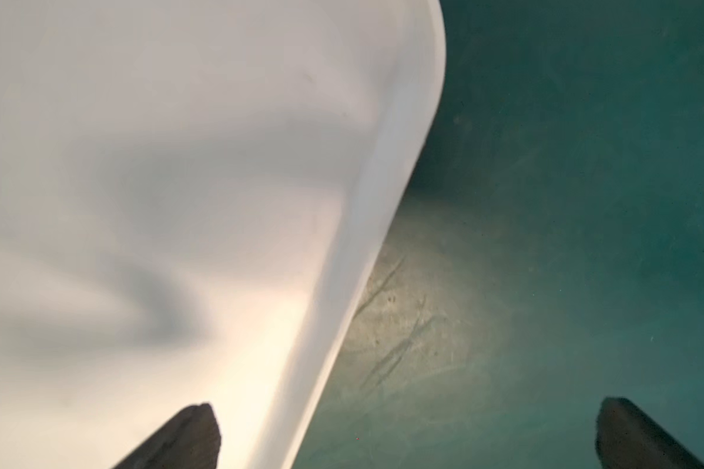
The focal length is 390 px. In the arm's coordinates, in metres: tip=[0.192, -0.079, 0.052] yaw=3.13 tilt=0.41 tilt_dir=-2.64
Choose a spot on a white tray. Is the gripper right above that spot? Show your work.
White tray: at (94, 45)
Going straight down, the gripper lands at: (364, 302)
Error right in the picture ≈ -0.062 m
Error up in the picture ≈ 0.077 m
Picture right, in the arm's axes = (cos(yaw), sin(yaw)) = (cos(3.13), sin(3.13)) = (-1.000, 0.012)
Picture up, in the arm's axes = (-sin(yaw), cos(yaw)) = (-0.012, -1.000)
Move = error right * picture right + error up * picture up = -0.062 * (-1.000, 0.012) + 0.077 * (-0.012, -1.000) = (0.061, -0.078) m
New position = tip + move = (0.192, -0.079) + (0.061, -0.078) = (0.253, -0.157) m
Length of the move = sqrt(0.061^2 + (-0.078)^2) = 0.099 m
Lined up (within 0.02 m)? 0.099 >= 0.02, so no
